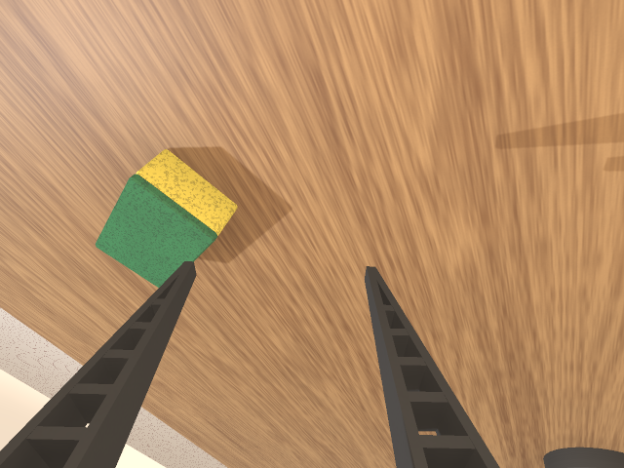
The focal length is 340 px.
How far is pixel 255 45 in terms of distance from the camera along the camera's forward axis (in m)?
0.16

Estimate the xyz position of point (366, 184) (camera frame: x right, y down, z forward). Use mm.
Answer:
(31, -29, 195)

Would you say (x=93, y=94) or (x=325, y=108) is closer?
(x=325, y=108)

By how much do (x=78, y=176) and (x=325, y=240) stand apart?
7.65 inches

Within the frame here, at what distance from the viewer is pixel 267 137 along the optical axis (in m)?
0.19

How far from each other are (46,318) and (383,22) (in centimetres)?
55.8

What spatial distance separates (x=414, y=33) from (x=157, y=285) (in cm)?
23.5

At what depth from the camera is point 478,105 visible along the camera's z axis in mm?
153

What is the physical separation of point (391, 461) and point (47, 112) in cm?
57.3

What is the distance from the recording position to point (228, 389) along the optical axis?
1.539 ft

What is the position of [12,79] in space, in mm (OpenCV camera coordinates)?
(-188, -97, 211)

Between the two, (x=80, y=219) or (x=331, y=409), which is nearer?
(x=80, y=219)

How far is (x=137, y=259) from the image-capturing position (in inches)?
9.50

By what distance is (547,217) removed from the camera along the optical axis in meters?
0.18

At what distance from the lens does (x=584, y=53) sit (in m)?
0.13

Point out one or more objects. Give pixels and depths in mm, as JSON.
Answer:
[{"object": "sponge", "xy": [164, 218], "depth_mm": 204}]

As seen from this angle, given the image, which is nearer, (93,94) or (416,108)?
(416,108)

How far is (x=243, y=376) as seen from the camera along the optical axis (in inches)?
16.80
